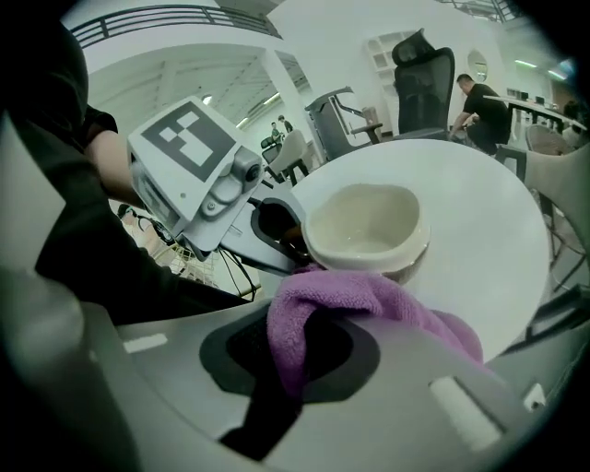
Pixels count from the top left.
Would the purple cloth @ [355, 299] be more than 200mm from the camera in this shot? no
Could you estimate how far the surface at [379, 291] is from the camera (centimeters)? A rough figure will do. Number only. 8
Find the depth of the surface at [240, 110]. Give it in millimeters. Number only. 3333
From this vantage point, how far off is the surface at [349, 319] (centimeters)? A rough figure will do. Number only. 7
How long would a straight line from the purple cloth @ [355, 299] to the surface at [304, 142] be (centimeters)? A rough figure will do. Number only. 119
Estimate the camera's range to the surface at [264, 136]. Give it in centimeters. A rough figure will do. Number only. 392
